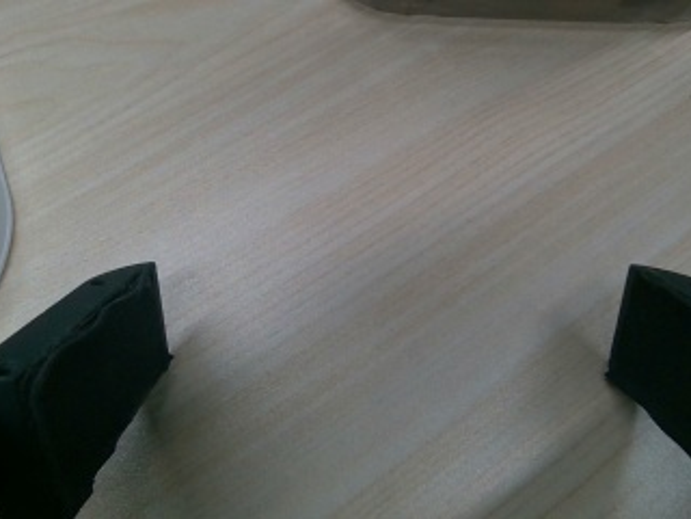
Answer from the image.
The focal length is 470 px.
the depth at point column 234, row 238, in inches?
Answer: In camera coordinates, point column 234, row 238 has a depth of 4.5 in.
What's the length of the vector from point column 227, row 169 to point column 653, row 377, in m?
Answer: The distance from point column 227, row 169 to point column 653, row 377 is 0.104 m.
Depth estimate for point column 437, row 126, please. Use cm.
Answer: From where the picture was taken, point column 437, row 126 is about 12.9 cm away.
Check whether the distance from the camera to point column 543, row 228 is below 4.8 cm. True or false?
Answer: false
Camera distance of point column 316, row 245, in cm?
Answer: The distance between the lens and point column 316, row 245 is 11.4 cm.
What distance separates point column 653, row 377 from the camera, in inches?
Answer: Point column 653, row 377 sits 3.1 in from the camera.
